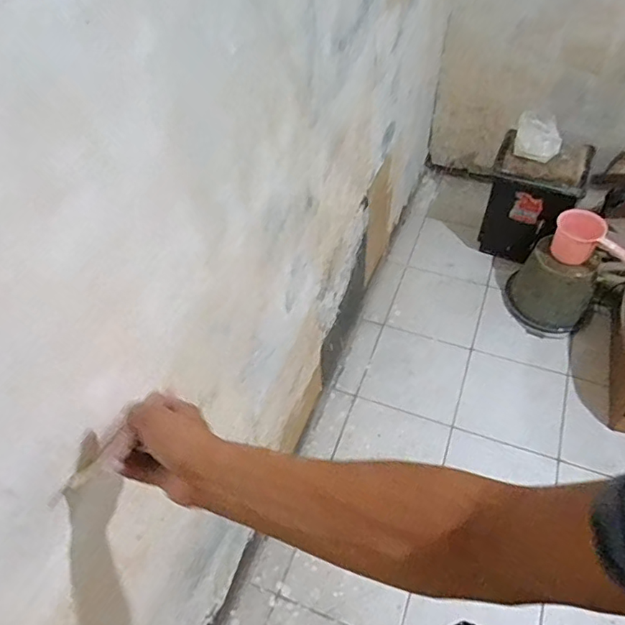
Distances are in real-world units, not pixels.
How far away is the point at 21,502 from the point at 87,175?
302 mm

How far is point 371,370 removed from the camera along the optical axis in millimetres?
1672

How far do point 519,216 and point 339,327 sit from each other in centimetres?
69.9

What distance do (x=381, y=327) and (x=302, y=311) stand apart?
65.7 cm

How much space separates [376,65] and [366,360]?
34.10 inches

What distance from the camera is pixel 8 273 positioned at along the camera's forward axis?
404mm

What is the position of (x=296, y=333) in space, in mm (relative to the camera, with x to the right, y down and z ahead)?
(-35, 46, 1137)

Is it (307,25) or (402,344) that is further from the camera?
(402,344)

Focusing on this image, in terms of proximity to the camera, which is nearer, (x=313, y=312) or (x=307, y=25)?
(x=307, y=25)

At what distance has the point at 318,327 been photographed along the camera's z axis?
1.34 meters

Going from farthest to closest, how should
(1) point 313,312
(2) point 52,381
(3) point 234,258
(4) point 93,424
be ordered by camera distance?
(1) point 313,312 → (3) point 234,258 → (4) point 93,424 → (2) point 52,381

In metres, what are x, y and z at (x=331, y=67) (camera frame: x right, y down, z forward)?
(0.034, -0.440, 0.943)

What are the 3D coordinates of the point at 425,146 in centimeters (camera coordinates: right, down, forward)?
(44.1, -64.8, 204.7)

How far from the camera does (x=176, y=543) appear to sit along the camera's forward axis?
83.7 cm

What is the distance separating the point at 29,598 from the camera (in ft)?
1.71

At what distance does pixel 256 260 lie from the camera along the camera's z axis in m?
0.84

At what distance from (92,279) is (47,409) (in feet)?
0.41

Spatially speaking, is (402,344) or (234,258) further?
(402,344)

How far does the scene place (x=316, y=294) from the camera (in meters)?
1.24

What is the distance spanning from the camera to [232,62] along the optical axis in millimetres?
622

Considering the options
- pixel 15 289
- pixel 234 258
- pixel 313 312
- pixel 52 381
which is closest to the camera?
pixel 15 289

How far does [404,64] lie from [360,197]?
1.288 feet

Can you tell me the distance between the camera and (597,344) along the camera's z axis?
1.72 m
